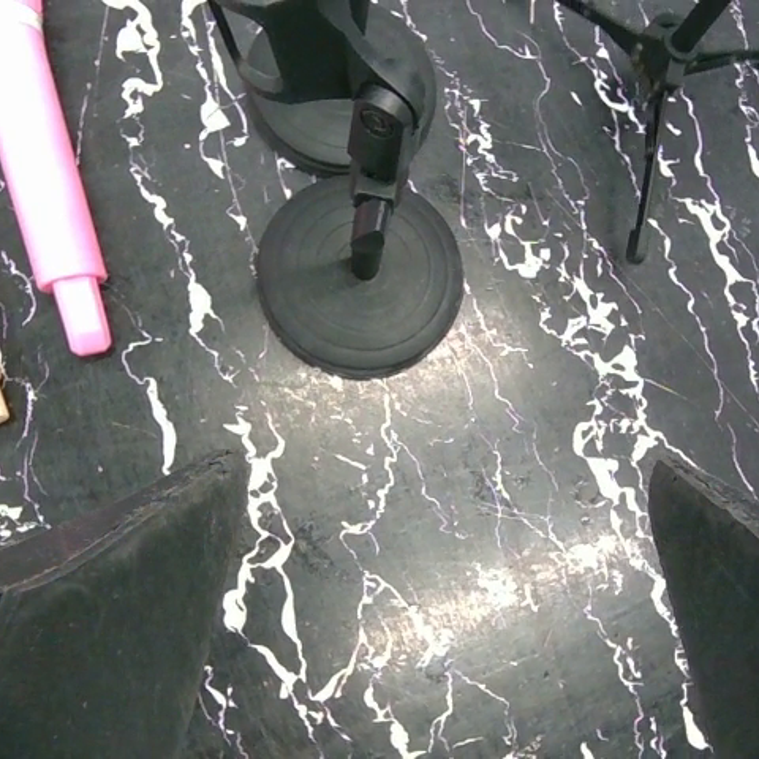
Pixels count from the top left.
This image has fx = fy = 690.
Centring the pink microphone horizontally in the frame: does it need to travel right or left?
right
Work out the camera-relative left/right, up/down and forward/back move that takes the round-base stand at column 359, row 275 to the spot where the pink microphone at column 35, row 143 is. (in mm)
156 millimeters to the left, 61 millimeters up, 31 millimeters back
